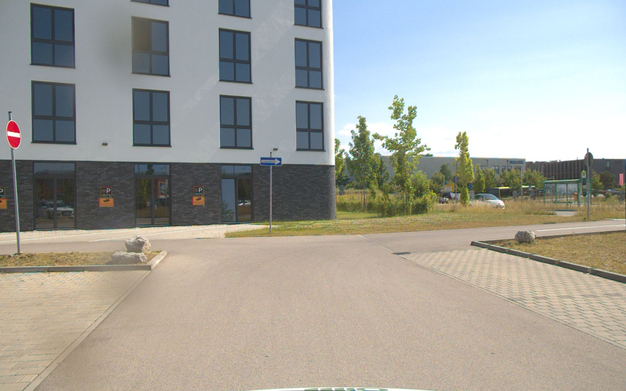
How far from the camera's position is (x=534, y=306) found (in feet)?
24.4

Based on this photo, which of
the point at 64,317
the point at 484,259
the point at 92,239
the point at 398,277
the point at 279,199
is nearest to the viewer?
the point at 64,317

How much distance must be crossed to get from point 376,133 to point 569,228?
609 inches

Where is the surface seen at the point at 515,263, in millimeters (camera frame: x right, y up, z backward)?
(4358, -1490, -11597)

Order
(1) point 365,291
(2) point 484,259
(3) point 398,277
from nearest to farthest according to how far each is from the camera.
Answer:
(1) point 365,291 → (3) point 398,277 → (2) point 484,259

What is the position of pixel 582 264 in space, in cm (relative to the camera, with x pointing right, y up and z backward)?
(571, -148, -1136)

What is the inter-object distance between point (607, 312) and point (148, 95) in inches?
878

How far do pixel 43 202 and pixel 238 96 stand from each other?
10.1 meters

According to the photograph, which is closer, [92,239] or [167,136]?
[92,239]

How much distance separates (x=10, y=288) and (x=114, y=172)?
51.9ft

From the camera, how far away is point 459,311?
706 centimetres

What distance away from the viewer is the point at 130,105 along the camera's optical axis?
24159mm

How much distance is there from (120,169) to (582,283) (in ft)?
66.4

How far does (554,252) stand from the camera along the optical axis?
1317 centimetres

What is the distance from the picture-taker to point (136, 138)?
24.7 meters

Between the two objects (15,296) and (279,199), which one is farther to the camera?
(279,199)

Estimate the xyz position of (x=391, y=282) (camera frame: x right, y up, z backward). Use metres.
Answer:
(1.30, -1.53, -9.35)

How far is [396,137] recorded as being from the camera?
3179cm

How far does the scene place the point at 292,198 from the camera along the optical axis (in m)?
27.7

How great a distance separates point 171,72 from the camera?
2504 cm

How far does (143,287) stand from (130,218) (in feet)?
53.7

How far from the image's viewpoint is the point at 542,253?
13.2 metres

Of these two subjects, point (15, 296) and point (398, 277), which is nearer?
point (15, 296)
